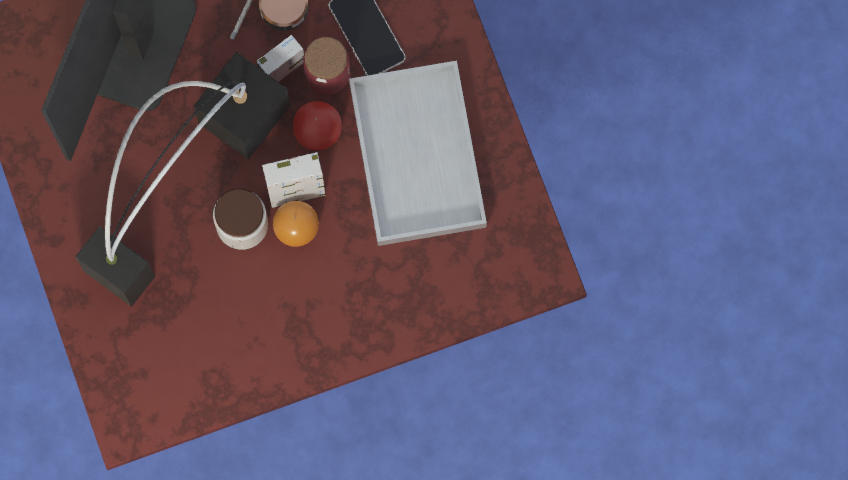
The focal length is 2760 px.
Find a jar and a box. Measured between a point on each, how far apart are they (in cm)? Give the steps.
Jar: pixel (326, 66), depth ≈ 467.3 cm
Box: pixel (294, 179), depth ≈ 457.4 cm
Difference in the image plane ≈ 20.0 cm
Depth difference = 467.3 - 457.4 = 9.9 cm
Distance = √(difference in the image plane² + depth difference²) = √(20.0² + 9.9²) = 22.3 cm
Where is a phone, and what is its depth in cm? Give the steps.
Location: (368, 35)
Edge pixels: (348, 41), (385, 21)
Size in pixels = √((385 - 348)² + (41 - 21)²) = 42 px
Physical size ≈ 7.3 cm
Depth = focal length × physical size / size in pixels = 2760 × 7.3 / 42 = 479.7 cm
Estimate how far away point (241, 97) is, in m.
4.64
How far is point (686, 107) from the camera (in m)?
5.48
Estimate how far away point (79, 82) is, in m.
4.46
